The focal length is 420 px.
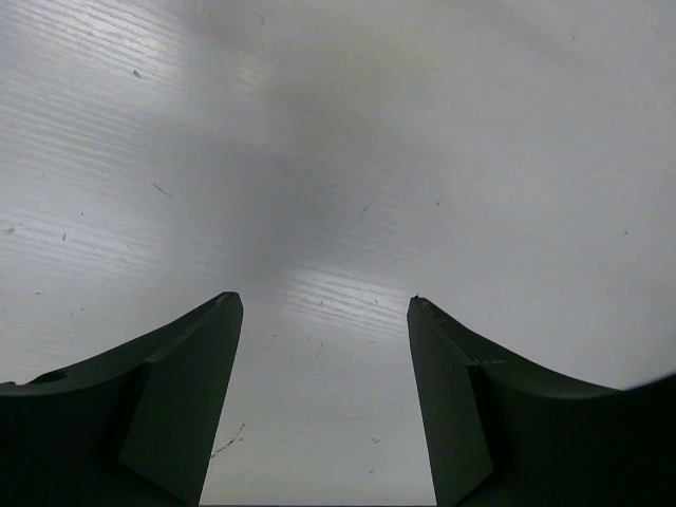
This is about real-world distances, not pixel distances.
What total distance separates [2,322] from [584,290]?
0.409 metres

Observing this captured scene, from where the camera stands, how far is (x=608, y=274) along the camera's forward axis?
1.135 ft

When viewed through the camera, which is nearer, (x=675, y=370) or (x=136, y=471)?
(x=136, y=471)

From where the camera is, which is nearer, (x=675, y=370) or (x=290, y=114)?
(x=290, y=114)

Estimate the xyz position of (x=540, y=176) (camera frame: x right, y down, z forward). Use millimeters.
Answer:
(139, -55, 283)

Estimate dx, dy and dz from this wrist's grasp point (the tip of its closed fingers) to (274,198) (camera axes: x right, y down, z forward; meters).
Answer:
(-0.030, -0.051, 0.088)

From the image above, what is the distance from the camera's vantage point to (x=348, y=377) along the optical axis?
0.313 meters

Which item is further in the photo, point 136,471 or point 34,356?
point 34,356

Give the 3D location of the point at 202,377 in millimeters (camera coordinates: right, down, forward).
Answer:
(-36, 32, 111)

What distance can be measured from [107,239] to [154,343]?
0.503 feet

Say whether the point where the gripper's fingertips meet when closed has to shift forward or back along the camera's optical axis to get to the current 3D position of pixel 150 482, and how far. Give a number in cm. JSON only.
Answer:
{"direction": "back", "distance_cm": 6.8}

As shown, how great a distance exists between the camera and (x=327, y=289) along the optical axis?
274mm

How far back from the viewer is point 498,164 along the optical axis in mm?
269

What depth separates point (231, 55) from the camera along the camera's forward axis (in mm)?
201

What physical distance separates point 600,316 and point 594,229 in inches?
3.75

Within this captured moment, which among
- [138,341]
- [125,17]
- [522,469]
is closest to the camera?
[522,469]

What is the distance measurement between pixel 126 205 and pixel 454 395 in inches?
7.67

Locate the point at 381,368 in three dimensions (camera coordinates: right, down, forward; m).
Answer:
(0.034, 0.085, 0.318)

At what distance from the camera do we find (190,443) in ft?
0.337

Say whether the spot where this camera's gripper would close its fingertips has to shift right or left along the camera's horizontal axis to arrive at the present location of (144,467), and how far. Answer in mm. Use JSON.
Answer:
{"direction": "left", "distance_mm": 31}

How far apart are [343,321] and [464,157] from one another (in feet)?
0.440

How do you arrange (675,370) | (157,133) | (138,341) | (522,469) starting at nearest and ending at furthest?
(522,469)
(138,341)
(157,133)
(675,370)

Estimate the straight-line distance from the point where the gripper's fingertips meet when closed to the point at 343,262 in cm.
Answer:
12.0

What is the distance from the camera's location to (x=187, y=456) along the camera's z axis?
0.330 ft

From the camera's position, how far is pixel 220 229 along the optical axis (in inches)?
9.31

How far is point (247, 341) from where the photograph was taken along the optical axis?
0.274 meters

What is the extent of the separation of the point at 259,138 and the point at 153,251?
0.283 feet
